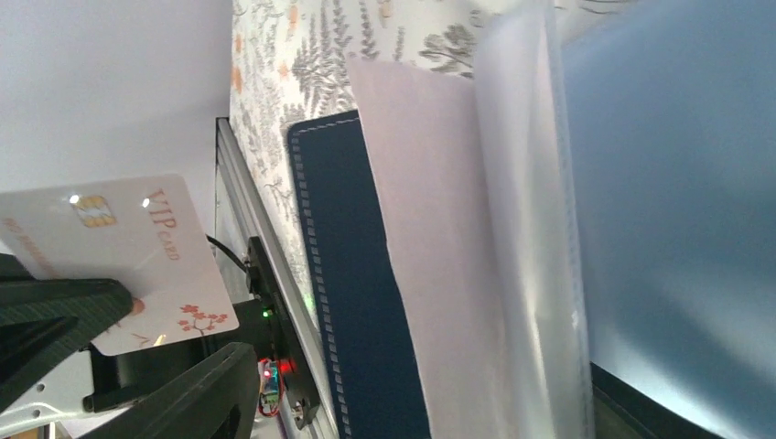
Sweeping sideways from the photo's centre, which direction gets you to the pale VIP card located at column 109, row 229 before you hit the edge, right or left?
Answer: left
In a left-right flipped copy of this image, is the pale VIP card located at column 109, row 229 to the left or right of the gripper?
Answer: right
